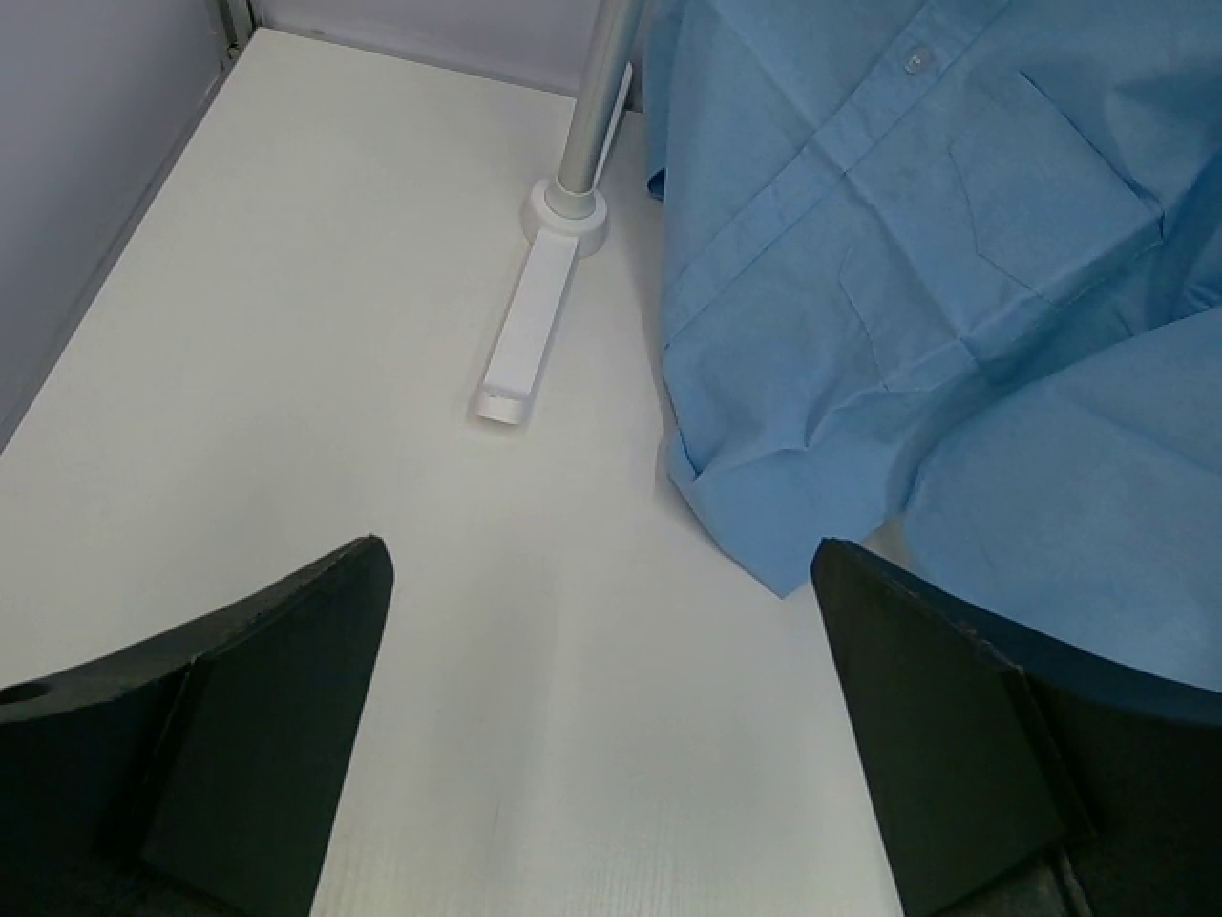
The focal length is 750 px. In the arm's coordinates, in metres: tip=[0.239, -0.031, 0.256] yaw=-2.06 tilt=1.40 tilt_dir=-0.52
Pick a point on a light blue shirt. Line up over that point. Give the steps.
Light blue shirt: at (917, 249)
Spot straight below the gripper: (517, 760)
Gap right in the image ≈ 0.169 m
Gap up in the image ≈ 0.220 m
Image right, in the arm's axes = (cos(yaw), sin(yaw)) = (cos(-2.06), sin(-2.06)) = (-0.470, -0.883)
Image up, in the arm's axes = (-sin(yaw), cos(yaw)) = (0.883, -0.470)
Move = gap right · image right + gap up · image up = 0.169 · (-0.470, -0.883) + 0.220 · (0.883, -0.470) = (0.115, -0.253) m
New position = tip + move = (0.239, -0.031) + (0.115, -0.253) = (0.354, -0.284) m
Length of the move = √(0.115² + (-0.253)²) = 0.278 m
Lined up before the move (within 0.02 m)? 0.278 ≥ 0.02, so no
